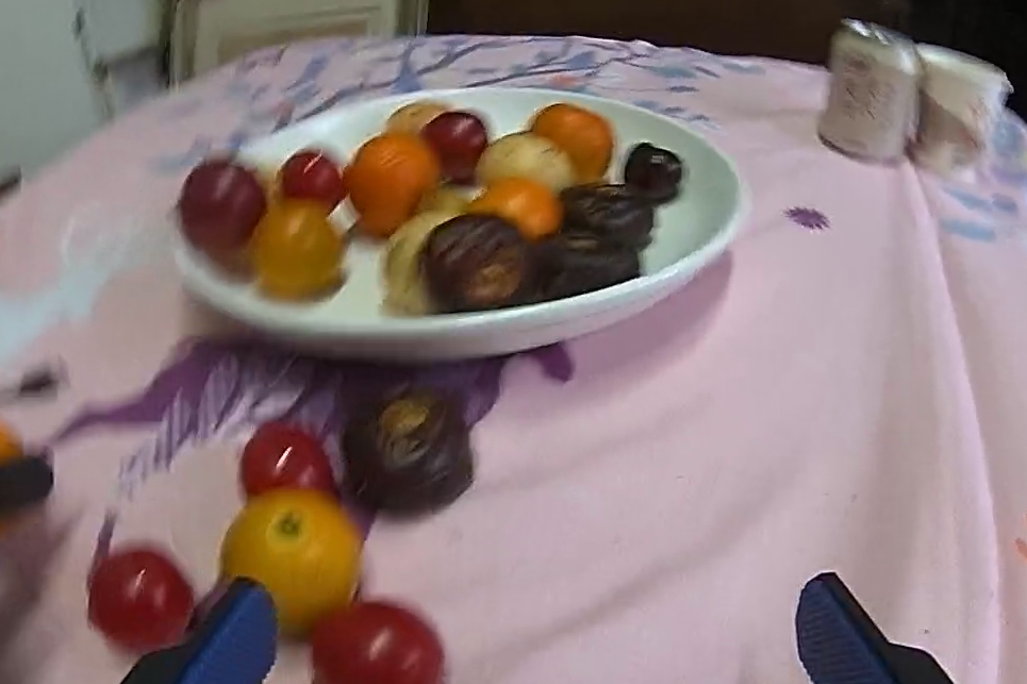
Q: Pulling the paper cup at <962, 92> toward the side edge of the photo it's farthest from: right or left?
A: Left
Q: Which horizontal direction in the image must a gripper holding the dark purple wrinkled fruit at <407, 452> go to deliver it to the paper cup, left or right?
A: Right
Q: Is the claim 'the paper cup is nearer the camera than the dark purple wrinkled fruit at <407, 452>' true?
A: No
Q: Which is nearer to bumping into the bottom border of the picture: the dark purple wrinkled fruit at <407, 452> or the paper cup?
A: The dark purple wrinkled fruit
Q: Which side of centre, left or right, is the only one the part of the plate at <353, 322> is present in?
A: Left
